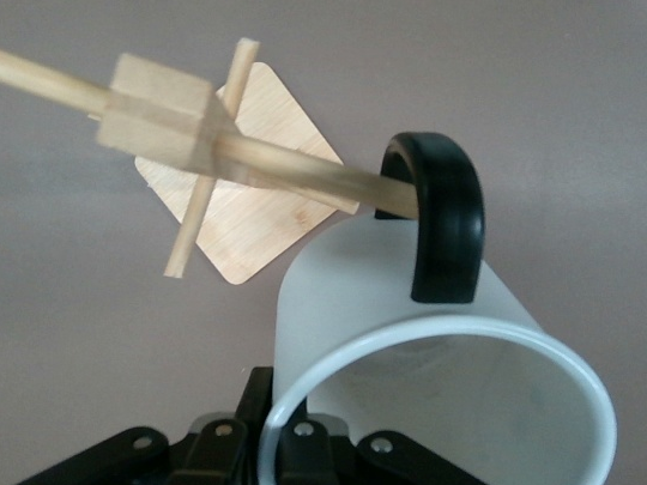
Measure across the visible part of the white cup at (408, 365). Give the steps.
True span ≈ 8.3 cm
Edge pixels: (274, 366), (588, 365)
Apparent span = sqrt((588 - 274)^2 + (366 - 365)^2) = 314 px
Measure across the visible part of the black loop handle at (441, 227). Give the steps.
True span ≈ 4.6 cm
Edge pixels: (419, 133), (460, 302)
Apparent span = sqrt((460 - 419)^2 + (302 - 133)^2) = 174 px
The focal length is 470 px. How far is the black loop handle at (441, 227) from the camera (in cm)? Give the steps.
Depth = focal length * true span / apparent span = 470 * 4.6 / 174 = 12.4 cm
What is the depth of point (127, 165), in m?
0.449
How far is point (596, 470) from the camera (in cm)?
12.6
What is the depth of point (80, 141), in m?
0.445
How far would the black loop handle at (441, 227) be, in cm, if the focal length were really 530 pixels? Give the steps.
Depth = focal length * true span / apparent span = 530 * 4.6 / 174 = 14.0 cm
